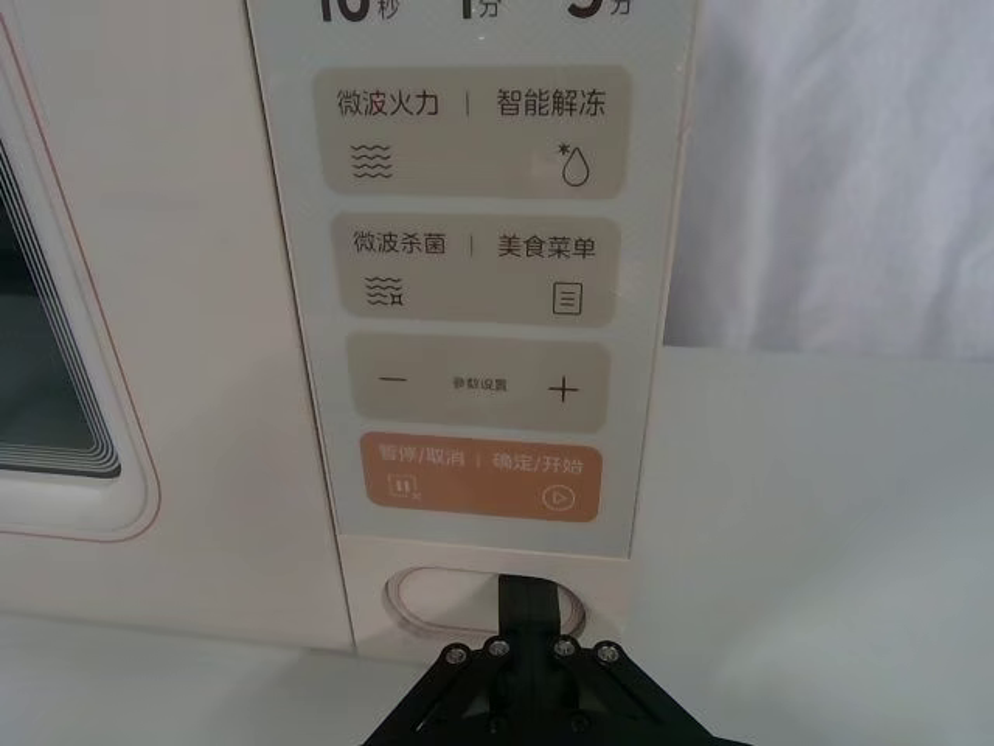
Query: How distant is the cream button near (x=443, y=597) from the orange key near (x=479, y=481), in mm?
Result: 45 mm
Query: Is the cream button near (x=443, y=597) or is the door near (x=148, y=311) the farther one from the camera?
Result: the cream button
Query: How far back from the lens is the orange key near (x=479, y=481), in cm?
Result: 15.1 cm
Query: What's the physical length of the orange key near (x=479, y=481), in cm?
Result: 5.9 cm
